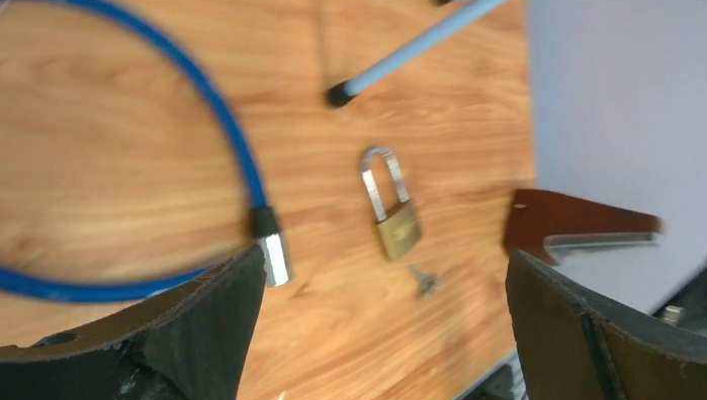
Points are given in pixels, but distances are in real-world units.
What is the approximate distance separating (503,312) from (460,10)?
0.47 meters

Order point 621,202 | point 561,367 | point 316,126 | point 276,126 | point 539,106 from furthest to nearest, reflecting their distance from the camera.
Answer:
point 539,106, point 621,202, point 316,126, point 276,126, point 561,367

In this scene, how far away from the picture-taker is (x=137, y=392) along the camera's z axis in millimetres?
75

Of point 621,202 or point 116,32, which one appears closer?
point 116,32

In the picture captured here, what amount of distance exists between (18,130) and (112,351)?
0.791 ft

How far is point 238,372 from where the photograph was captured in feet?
0.41

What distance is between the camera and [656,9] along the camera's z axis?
2.054 feet

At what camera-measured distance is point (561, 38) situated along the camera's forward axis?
72.9cm

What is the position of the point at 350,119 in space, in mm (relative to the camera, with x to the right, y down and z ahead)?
(-2, -78, 426)

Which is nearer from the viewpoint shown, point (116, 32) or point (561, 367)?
point (561, 367)

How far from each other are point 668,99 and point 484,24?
30.9cm

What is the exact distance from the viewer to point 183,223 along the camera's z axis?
313mm

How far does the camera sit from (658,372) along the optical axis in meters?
0.06

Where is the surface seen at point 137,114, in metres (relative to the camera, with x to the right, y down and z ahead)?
(-0.139, -0.055, 0.293)

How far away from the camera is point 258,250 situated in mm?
146

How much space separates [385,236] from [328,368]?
0.446 ft

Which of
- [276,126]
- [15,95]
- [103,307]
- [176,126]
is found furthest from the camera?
[276,126]

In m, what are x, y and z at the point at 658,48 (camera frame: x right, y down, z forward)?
(0.466, -0.232, 0.630)

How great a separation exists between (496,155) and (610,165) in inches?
9.08

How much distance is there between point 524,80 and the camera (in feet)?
2.30

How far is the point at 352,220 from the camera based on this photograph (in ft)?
1.40

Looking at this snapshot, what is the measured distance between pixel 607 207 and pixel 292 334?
453mm

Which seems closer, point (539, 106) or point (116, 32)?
point (116, 32)
